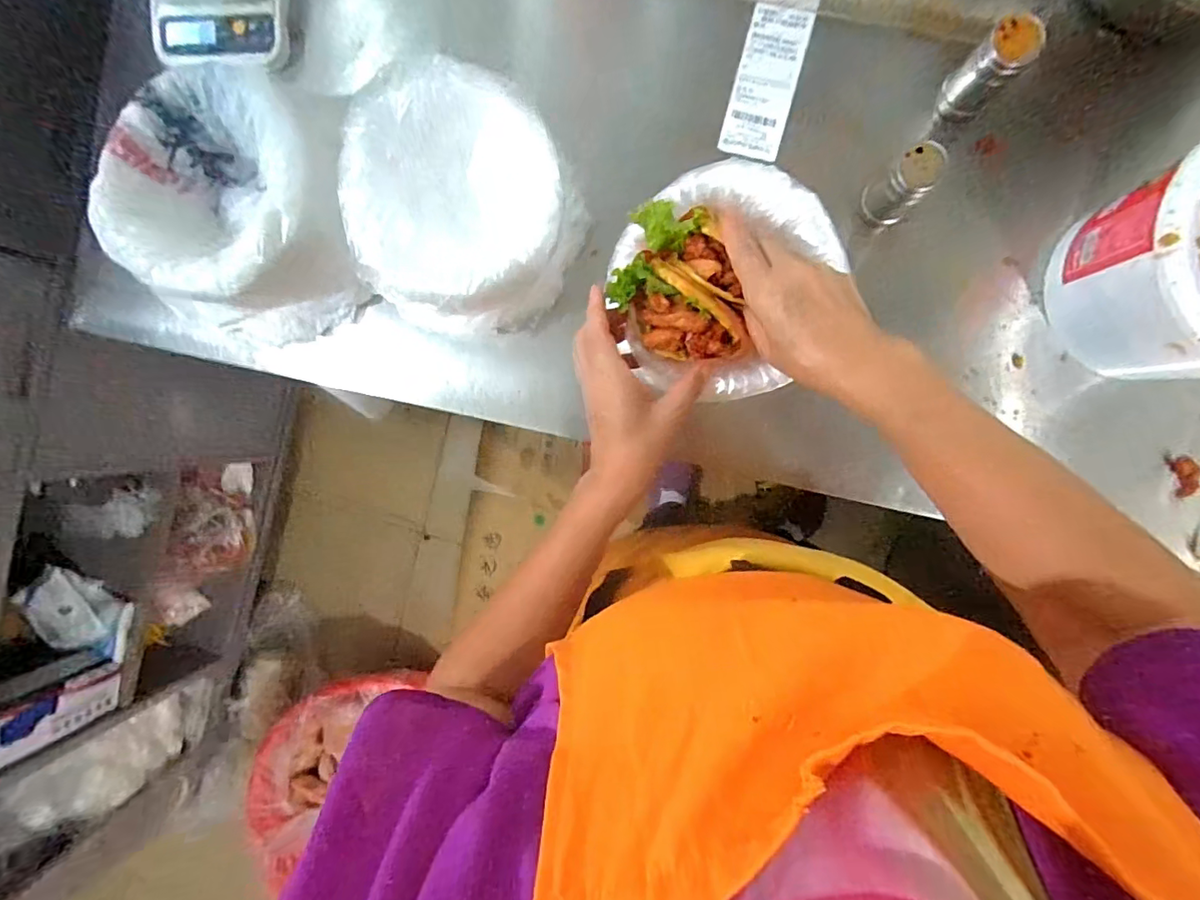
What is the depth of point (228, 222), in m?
0.447
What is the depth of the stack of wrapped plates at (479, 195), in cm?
47.2
